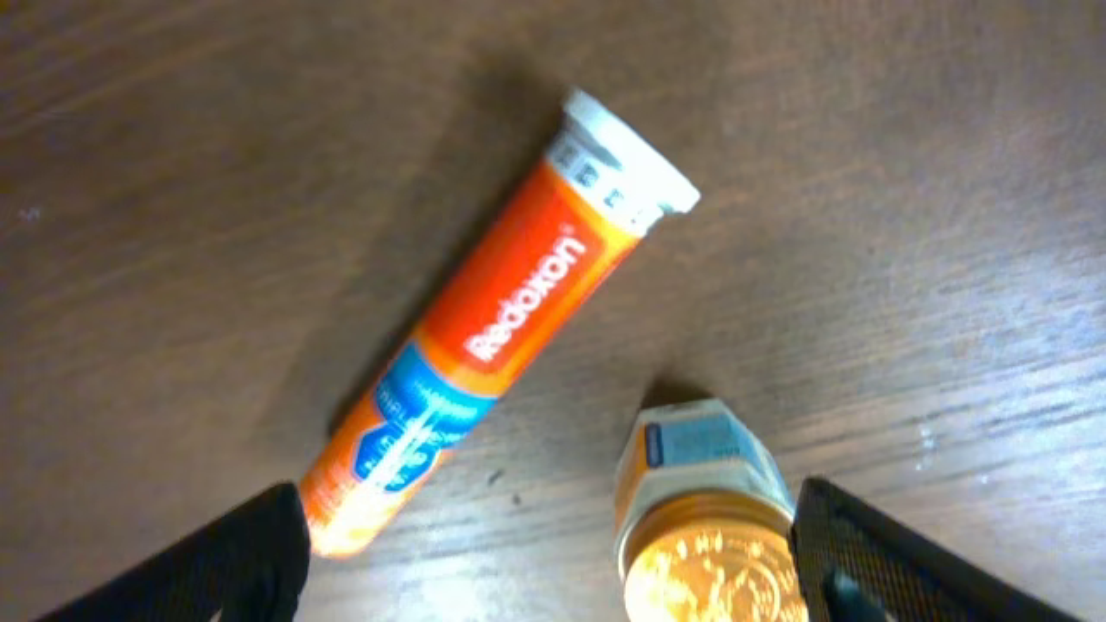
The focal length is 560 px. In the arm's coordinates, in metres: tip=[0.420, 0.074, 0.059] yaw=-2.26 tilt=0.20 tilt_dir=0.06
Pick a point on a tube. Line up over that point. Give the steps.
Tube: at (605, 187)
Going straight down, the gripper lands at: (585, 360)
Error right in the picture ≈ 0.006 m
Error up in the picture ≈ 0.051 m
Picture right, in the arm's axes = (cos(yaw), sin(yaw)) = (cos(-2.26), sin(-2.26)) = (-0.636, -0.772)
Picture up, in the arm's axes = (-sin(yaw), cos(yaw)) = (0.772, -0.636)
Move = error right × picture right + error up × picture up = 0.006 × (-0.636, -0.772) + 0.051 × (0.772, -0.636) = (0.036, -0.037) m
Target = tip + move = (0.420, 0.074) + (0.036, -0.037) = (0.456, 0.037) m
Distance to move = √(0.036² + (-0.037)²) = 0.052 m
Already lined up (within 0.02 m)? 0.052 ≥ 0.02, so no
